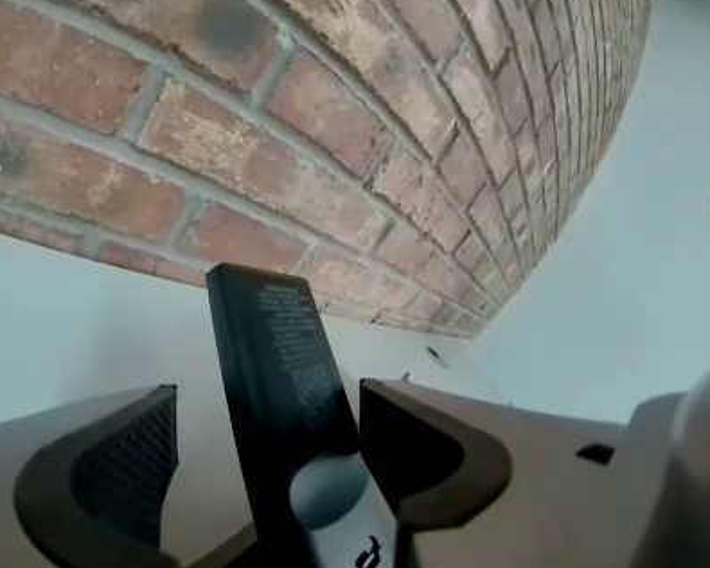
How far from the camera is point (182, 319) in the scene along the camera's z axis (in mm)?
169

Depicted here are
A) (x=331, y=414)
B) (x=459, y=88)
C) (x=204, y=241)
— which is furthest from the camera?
(x=459, y=88)

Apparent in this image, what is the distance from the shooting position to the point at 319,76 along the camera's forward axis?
14.8 cm

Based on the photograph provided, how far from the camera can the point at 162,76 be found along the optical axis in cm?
9.3

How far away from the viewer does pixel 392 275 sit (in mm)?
364

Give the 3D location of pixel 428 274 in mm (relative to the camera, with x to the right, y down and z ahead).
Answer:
(112, -14, 425)

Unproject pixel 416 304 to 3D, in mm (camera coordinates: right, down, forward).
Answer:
(103, 35, 473)

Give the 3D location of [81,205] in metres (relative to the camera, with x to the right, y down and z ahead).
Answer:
(-0.159, -0.045, 0.104)

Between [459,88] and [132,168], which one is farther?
[459,88]

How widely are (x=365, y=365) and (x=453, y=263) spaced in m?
0.235

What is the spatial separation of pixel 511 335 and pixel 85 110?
1123mm

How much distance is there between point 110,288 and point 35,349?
65 mm

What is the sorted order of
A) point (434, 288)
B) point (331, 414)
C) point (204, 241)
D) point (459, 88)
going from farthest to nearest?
point (434, 288)
point (459, 88)
point (204, 241)
point (331, 414)

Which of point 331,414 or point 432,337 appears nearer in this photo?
point 331,414

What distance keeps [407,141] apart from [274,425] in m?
0.238

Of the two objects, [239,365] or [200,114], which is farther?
[200,114]

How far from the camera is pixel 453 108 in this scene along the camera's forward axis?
9.42 inches

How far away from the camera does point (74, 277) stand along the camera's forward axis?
11.2 centimetres

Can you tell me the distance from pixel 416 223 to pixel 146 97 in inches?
11.27

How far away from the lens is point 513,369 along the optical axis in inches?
35.90

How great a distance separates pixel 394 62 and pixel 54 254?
0.281 metres

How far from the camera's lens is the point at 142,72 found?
0.086 metres

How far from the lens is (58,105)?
0.065 meters
